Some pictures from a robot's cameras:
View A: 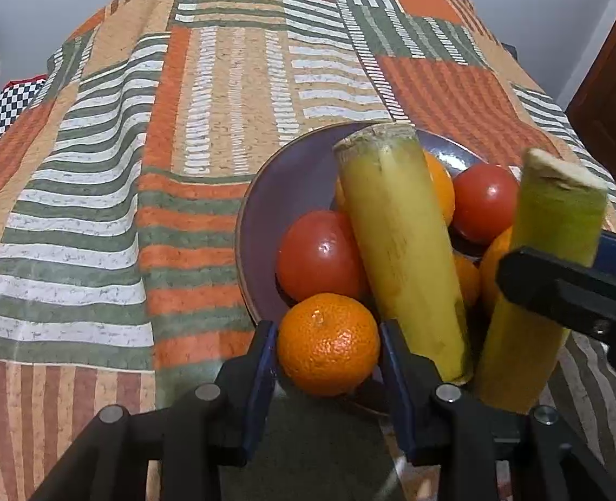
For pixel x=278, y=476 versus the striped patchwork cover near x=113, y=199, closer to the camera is pixel x=278, y=476.
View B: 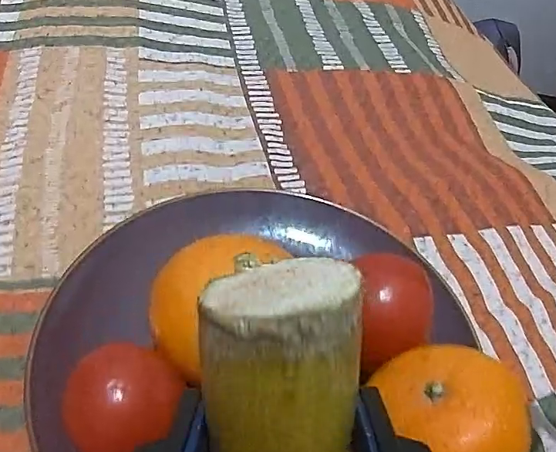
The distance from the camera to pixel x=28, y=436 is 145 millimeters.
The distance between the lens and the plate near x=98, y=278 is 196 millimeters.
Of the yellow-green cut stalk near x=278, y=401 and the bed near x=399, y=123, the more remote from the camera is the bed.
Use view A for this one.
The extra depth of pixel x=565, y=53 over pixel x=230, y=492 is 1122 millimeters.
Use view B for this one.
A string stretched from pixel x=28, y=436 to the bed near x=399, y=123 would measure 310 millimeters.
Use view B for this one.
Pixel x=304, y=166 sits 290 millimeters from the camera.
